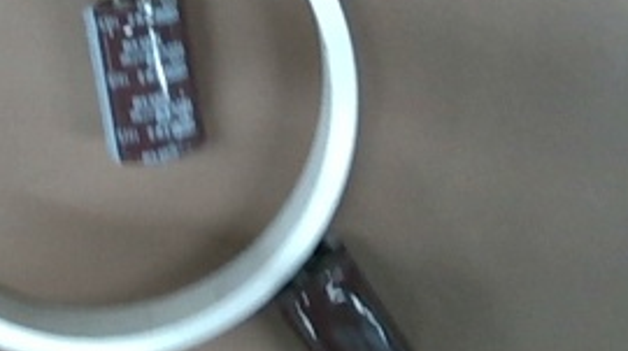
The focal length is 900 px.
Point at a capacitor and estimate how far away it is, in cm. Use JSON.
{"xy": [138, 29], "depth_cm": 25.9}
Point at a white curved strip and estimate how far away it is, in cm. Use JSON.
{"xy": [173, 321], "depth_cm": 27.5}
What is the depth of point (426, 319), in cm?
29.3
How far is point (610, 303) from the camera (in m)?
0.288
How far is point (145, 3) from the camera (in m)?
0.261
